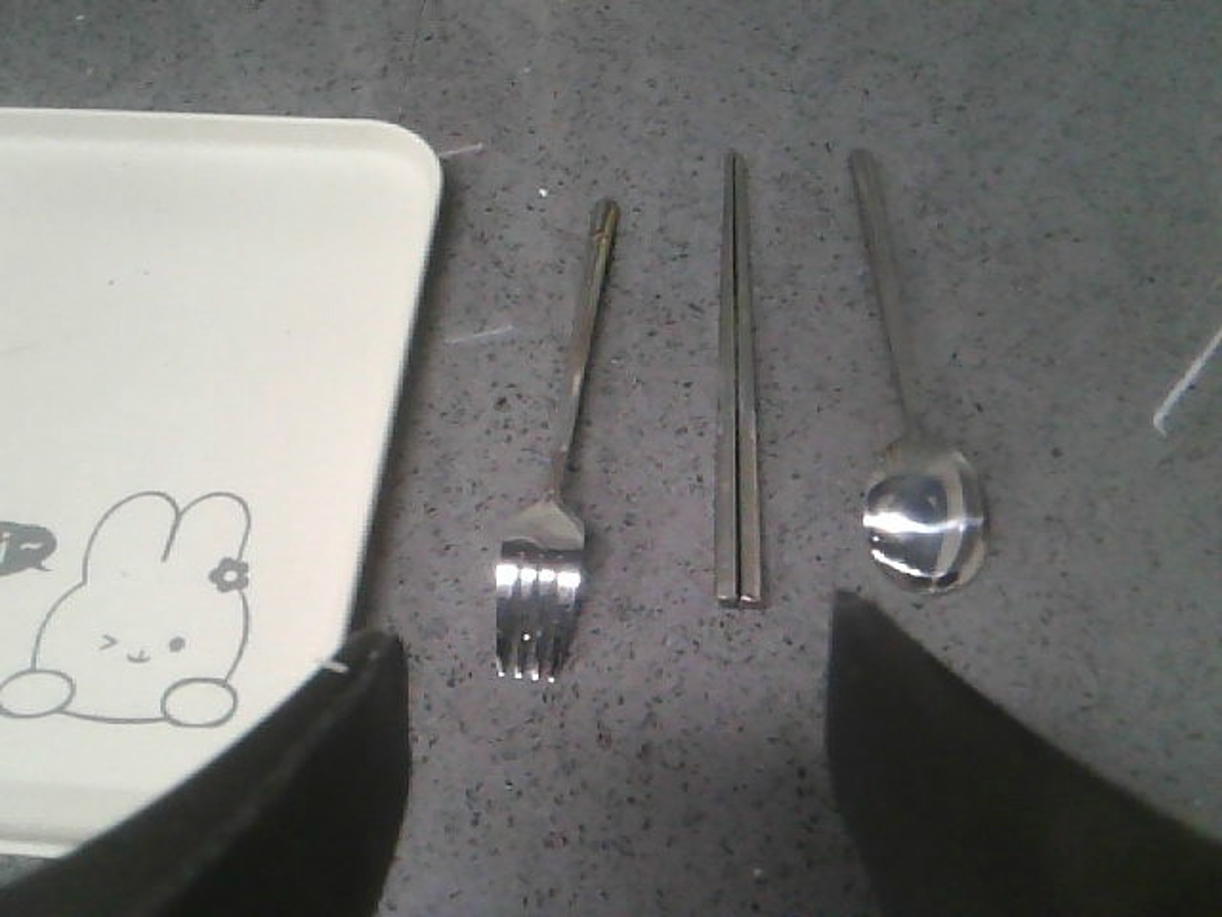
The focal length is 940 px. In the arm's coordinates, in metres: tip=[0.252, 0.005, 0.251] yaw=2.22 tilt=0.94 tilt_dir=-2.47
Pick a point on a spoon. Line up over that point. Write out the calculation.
Spoon: at (915, 461)
Where the gripper would land: (654, 880)
Error right in the picture ≈ 0.087 m
Error up in the picture ≈ 0.118 m
Picture right, in the arm's axes = (cos(yaw), sin(yaw)) = (cos(2.22), sin(2.22)) = (-0.605, 0.797)
Picture up, in the arm's axes = (-sin(yaw), cos(yaw)) = (-0.797, -0.605)
Move = error right × picture right + error up × picture up = 0.087 × (-0.605, 0.797) + 0.118 × (-0.797, -0.605) = (-0.147, -0.002) m
New position = tip + move = (0.252, 0.005) + (-0.147, -0.002) = (0.105, 0.003) m
Length of the move = √((-0.147)² + (-0.002)²) = 0.147 m
Lined up already (within 0.02 m)? 0.147 ≥ 0.02, so no
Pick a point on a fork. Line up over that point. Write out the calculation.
Fork: at (556, 497)
Where the gripper would land: (654, 880)
Error right in the picture ≈ -0.025 m
Error up in the picture ≈ 0.107 m
Picture right, in the arm's axes = (cos(yaw), sin(yaw)) = (cos(2.22), sin(2.22)) = (-0.605, 0.797)
Picture up, in the arm's axes = (-sin(yaw), cos(yaw)) = (-0.797, -0.605)
Move = error right × picture right + error up × picture up = -0.025 × (-0.605, 0.797) + 0.107 × (-0.797, -0.605) = (-0.070, -0.085) m
New position = tip + move = (0.252, 0.005) + (-0.070, -0.085) = (0.182, -0.080) m
Length of the move = √((-0.070)² + (-0.085)²) = 0.110 m
Lined up already (within 0.02 m)? 0.110 ≥ 0.02, so no
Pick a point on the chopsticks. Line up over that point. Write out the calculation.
Chopsticks: at (739, 383)
Where the gripper would land: (654, 880)
Error right in the picture ≈ 0.035 m
Error up in the picture ≈ 0.149 m
Picture right, in the arm's axes = (cos(yaw), sin(yaw)) = (cos(2.22), sin(2.22)) = (-0.605, 0.797)
Picture up, in the arm's axes = (-sin(yaw), cos(yaw)) = (-0.797, -0.605)
Move = error right × picture right + error up × picture up = 0.035 × (-0.605, 0.797) + 0.149 × (-0.797, -0.605) = (-0.140, -0.062) m
New position = tip + move = (0.252, 0.005) + (-0.140, -0.062) = (0.112, -0.057) m
Length of the move = √((-0.140)² + (-0.062)²) = 0.153 m
Lined up already (within 0.02 m)? 0.153 ≥ 0.02, so no
